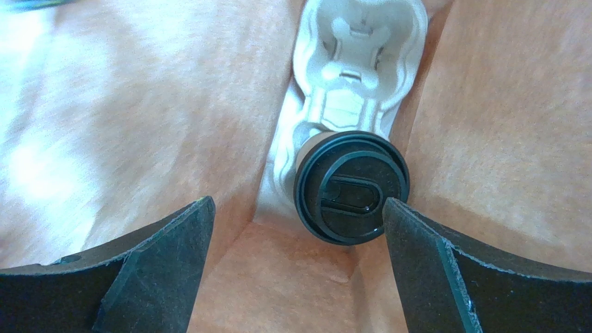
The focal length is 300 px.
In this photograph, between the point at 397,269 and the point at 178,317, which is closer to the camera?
the point at 178,317

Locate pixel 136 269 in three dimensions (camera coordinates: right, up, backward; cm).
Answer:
(-4.3, -2.7, -7.9)

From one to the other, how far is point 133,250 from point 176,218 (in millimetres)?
30

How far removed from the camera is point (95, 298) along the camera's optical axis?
63mm

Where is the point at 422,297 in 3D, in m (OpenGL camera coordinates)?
(0.042, -0.044, -0.103)

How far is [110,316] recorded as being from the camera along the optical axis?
0.225ft

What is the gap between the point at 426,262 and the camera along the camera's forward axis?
0.326 ft

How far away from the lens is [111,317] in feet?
0.226

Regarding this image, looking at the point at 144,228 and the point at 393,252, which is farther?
the point at 393,252

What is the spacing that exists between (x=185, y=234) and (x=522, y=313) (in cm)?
10.2

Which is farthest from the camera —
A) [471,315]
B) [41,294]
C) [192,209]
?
[192,209]

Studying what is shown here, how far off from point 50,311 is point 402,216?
0.112 m

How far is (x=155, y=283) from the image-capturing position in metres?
0.090

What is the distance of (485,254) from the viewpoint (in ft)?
0.268

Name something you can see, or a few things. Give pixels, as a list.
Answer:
- moulded pulp carrier (358, 62)

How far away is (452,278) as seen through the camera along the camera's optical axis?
83 millimetres

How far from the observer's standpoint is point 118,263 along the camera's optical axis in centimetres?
7.3
